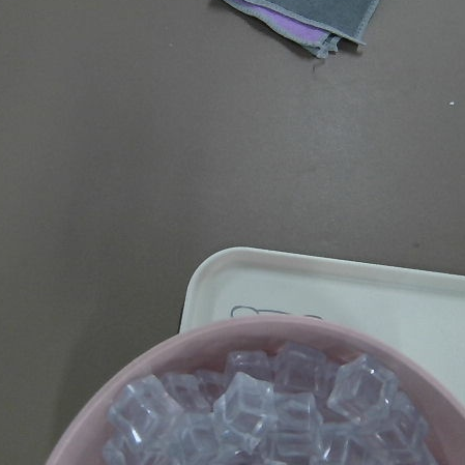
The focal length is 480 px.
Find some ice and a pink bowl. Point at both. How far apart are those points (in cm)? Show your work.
Ice: pixel (365, 386), depth ≈ 21.7 cm
Pink bowl: pixel (457, 441), depth ≈ 21.0 cm
Gap across the image ≈ 4.5 cm
Depth gap = 21.7 − 21.0 = 0.7 cm
Total distance = √(gap across the image² + depth gap²) = √(4.5² + 0.7²) = 4.6 cm
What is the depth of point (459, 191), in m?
0.346
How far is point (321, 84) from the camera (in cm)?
37.7
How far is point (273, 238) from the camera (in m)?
0.331
